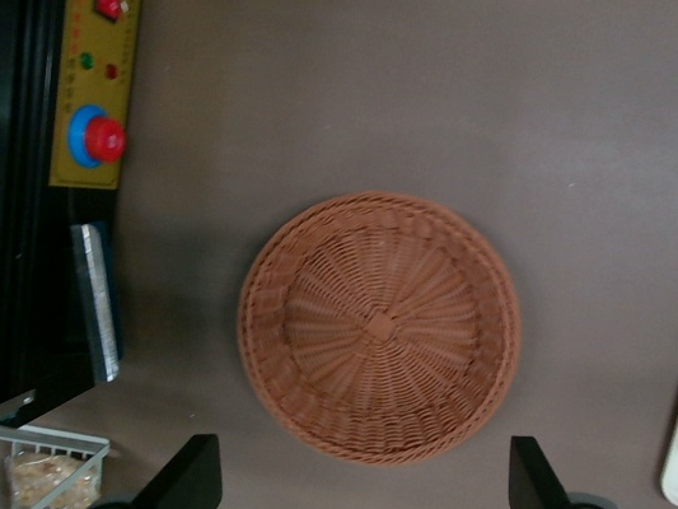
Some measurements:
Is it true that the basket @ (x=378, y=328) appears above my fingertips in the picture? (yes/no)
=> yes
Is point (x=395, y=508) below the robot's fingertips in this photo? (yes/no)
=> yes
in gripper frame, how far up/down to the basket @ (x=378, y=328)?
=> 6.1 centimetres down
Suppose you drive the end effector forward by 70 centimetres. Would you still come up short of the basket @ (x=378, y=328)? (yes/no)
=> no
